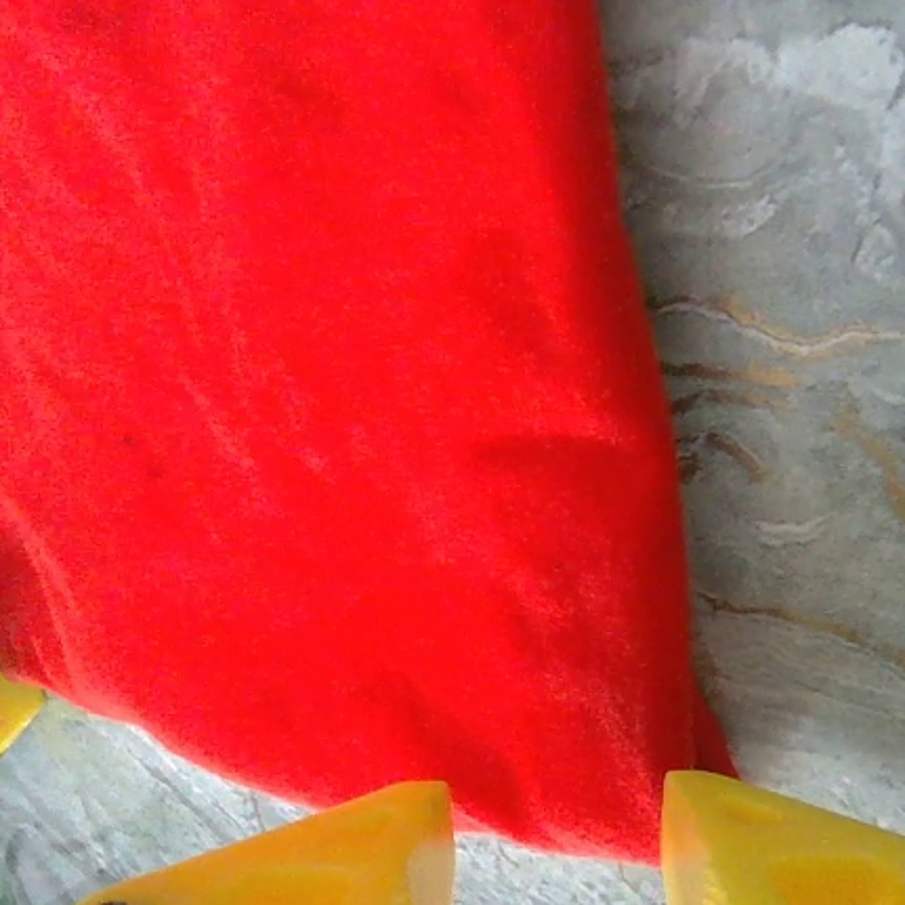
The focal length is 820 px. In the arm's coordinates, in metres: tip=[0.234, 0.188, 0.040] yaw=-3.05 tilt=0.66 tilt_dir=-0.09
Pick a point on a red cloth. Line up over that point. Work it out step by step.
Red cloth: at (267, 368)
Where the gripper would land: (628, 751)
Gap right in the image ≈ -0.060 m
Gap up in the image ≈ 0.045 m
Image right, in the arm's axes = (cos(yaw), sin(yaw)) = (cos(-3.05), sin(-3.05)) = (-0.996, -0.091)
Image up, in the arm's axes = (-sin(yaw), cos(yaw)) = (0.091, -0.996)
Move = gap right · image right + gap up · image up = -0.060 · (-0.996, -0.091) + 0.045 · (0.091, -0.996) = (0.064, -0.039) m
Goal = tip + move = (0.234, 0.188) + (0.064, -0.039) = (0.298, 0.149) m
Distance to move = √(0.064² + (-0.039)²) = 0.075 m
Lined up before moving (within 0.02 m)? 0.075 ≥ 0.02, so no
